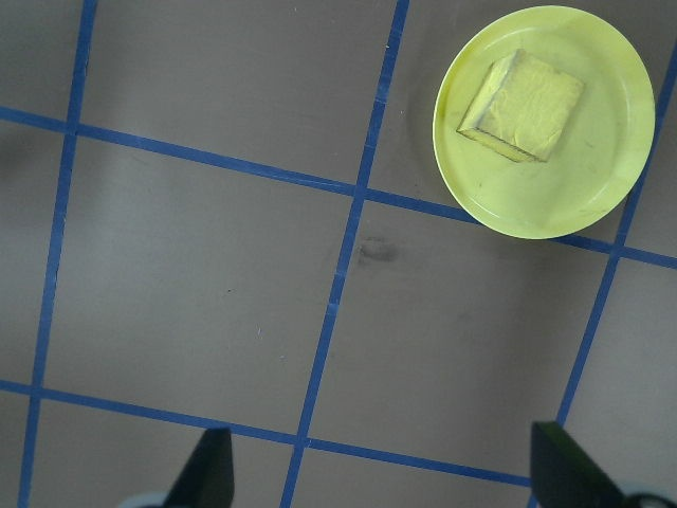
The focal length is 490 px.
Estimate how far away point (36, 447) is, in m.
0.45
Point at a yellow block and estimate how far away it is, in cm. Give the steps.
Location: (520, 104)
Opposite edges: (480, 85), (563, 129)
Apparent size = sqrt((563 - 480)**2 + (129 - 85)**2) = 94 px
True size ~ 7.4 cm
Depth = focal length * true size / apparent size = 490 * 7.4 / 94 = 38.6 cm
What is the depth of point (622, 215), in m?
0.43
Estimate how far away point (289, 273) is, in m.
0.43
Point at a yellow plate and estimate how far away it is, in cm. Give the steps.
Location: (591, 191)
Opposite edges: (433, 122), (654, 122)
Apparent size = 654 - 433 = 221 px
True size ~ 18.3 cm
Depth = focal length * true size / apparent size = 490 * 18.3 / 221 = 40.6 cm
